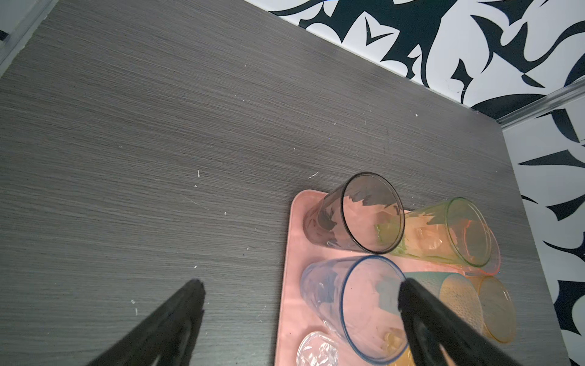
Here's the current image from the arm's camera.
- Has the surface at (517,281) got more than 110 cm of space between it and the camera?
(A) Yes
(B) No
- (B)
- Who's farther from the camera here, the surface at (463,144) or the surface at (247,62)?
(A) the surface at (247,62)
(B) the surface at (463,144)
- (B)
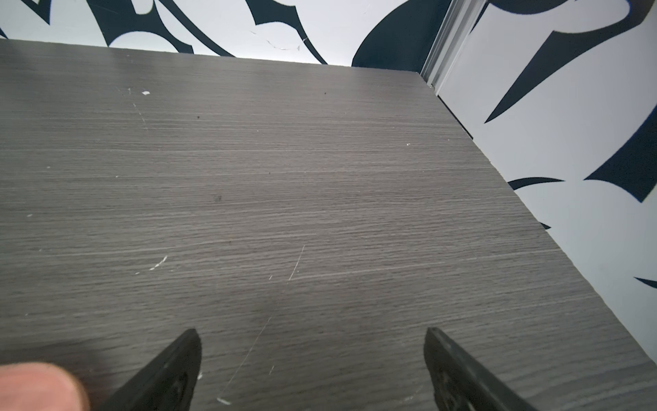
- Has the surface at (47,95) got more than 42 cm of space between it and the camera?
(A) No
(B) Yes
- (A)
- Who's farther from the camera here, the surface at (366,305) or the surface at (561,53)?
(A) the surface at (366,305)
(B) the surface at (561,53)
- (B)
